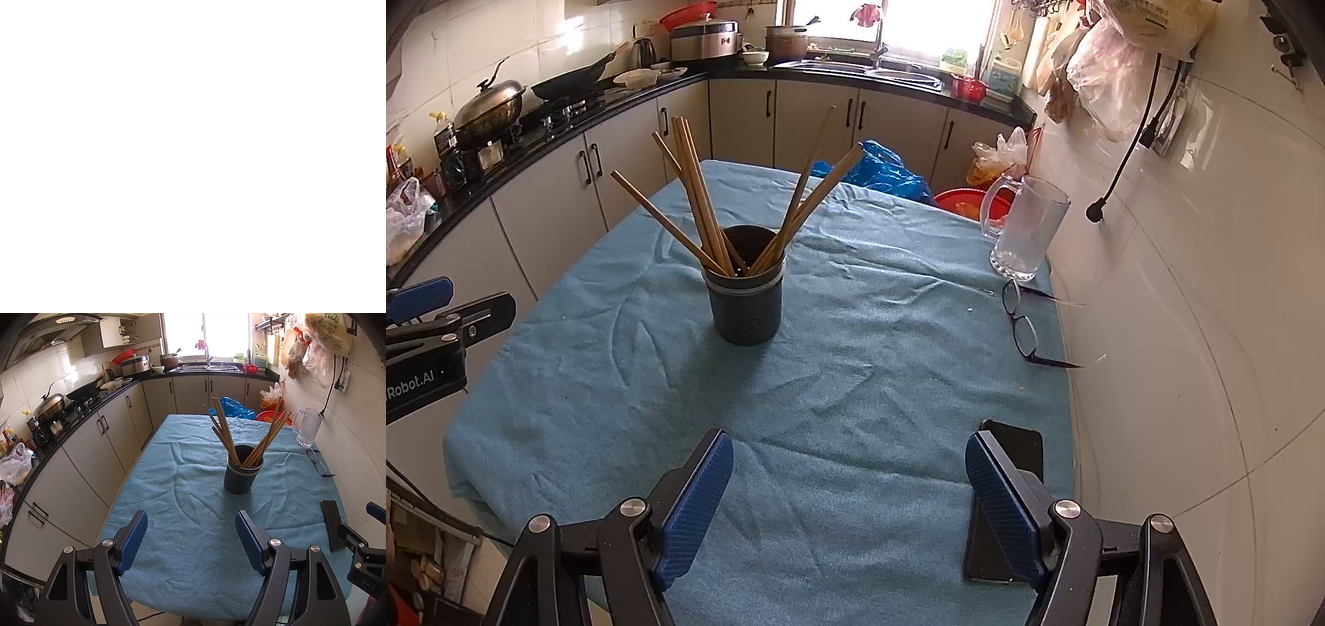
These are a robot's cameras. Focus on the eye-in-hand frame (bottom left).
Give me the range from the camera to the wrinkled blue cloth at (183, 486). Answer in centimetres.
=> Around 39 cm.
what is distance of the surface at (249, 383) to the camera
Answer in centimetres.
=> 118 cm.
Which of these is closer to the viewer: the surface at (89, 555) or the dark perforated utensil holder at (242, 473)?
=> I'd say the surface at (89, 555).
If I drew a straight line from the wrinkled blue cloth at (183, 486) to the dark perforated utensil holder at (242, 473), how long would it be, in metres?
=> roughly 0.16 m
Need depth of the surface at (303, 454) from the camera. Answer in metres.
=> It's 0.45 m away.
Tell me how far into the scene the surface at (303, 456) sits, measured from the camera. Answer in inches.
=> That's 17 in.
